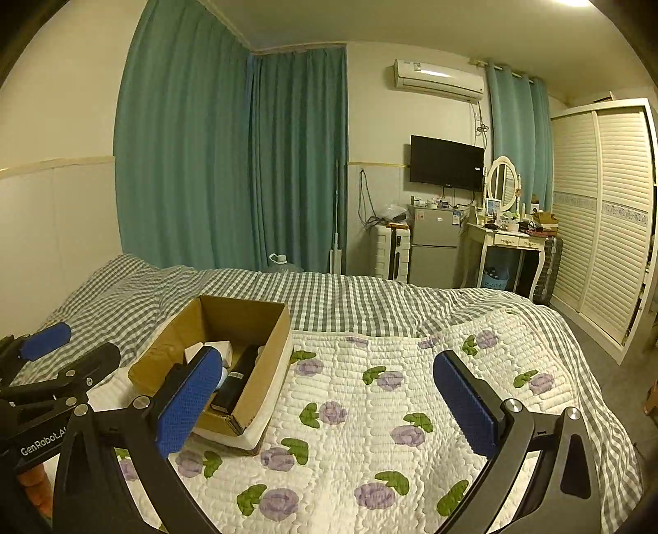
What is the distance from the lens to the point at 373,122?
2002 mm

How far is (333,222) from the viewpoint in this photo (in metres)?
2.40

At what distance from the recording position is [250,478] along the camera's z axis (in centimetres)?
22.8

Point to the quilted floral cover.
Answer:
[370, 411]

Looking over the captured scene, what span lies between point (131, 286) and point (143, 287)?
0.10 metres

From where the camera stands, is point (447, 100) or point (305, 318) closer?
point (305, 318)

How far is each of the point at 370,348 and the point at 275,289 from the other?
0.30m

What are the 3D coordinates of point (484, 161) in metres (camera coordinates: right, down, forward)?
(1.502, -1.107, 1.926)

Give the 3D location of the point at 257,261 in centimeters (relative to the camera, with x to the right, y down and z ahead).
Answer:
(-74.1, -14.4, 254.2)

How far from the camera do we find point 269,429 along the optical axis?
1.023 feet

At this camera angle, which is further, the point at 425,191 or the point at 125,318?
the point at 425,191

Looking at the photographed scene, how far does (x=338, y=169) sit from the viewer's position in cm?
221.3

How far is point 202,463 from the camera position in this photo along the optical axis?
0.770 feet

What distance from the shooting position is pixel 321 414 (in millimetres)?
346

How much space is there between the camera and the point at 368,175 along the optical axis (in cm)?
216.7

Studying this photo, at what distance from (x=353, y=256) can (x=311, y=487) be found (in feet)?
7.46

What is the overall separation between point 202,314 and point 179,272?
0.41 m

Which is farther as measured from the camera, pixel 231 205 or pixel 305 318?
pixel 231 205
